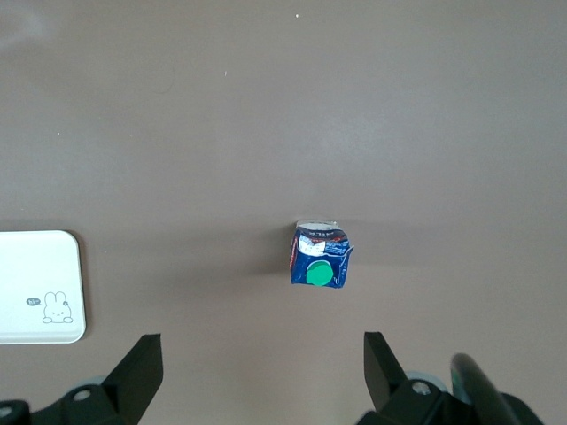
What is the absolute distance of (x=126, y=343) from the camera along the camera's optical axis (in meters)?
0.664

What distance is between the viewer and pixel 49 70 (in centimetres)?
60.9

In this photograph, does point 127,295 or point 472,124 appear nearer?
point 472,124

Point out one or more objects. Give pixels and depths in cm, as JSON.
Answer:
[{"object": "milk", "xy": [319, 258], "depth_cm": 42.6}]

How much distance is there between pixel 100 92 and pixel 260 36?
30.2cm

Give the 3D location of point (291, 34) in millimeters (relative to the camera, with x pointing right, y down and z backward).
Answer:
(11, -310, -587)

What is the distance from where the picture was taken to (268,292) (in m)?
0.642

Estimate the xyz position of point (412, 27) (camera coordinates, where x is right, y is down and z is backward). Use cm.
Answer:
(21.6, -31.9, -57.9)

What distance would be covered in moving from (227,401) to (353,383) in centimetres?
25.1

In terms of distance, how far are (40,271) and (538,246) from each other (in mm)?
925

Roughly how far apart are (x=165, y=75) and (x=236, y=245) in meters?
0.329

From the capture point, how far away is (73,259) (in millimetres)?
640

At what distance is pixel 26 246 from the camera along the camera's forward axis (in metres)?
0.641

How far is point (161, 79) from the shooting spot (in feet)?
1.982

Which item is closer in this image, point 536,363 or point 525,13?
point 525,13

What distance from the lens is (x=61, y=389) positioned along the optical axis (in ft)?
2.231

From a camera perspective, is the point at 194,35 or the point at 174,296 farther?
the point at 174,296

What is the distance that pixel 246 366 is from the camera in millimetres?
661
